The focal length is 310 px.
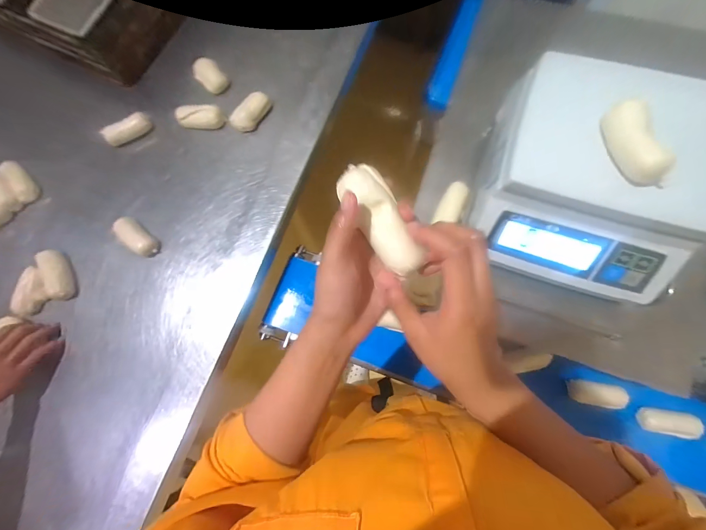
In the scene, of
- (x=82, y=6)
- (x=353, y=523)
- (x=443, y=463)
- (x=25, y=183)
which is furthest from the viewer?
(x=25, y=183)

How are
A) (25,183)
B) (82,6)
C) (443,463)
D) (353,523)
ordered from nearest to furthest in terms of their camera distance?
(353,523) → (443,463) → (82,6) → (25,183)

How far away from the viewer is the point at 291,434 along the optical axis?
27.7cm

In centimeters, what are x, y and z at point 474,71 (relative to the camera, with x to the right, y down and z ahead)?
(20.4, -32.6, 52.0)

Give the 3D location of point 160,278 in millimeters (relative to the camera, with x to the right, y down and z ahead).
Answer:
(-353, 24, 566)

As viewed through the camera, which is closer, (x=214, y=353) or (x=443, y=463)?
(x=443, y=463)

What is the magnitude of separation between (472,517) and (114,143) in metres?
0.783

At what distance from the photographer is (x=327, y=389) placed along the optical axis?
0.291m

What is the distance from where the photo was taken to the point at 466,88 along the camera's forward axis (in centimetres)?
53.3

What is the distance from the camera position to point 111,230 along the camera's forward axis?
22.55 inches

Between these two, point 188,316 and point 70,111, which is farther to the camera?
point 70,111

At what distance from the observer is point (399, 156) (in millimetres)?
1308

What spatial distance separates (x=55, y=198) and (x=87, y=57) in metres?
0.282

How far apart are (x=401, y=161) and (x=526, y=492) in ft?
4.116

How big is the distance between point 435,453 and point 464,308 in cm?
11.0

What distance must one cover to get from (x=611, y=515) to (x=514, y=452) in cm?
10.2

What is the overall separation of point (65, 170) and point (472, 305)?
2.690 feet

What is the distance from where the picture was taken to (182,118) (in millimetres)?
611

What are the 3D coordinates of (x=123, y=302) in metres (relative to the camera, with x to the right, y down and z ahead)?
(-0.424, 0.070, 0.571)

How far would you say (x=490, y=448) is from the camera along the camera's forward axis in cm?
24.2

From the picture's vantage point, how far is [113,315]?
573 mm

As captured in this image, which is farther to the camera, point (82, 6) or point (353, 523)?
point (82, 6)

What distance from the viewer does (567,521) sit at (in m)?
0.191
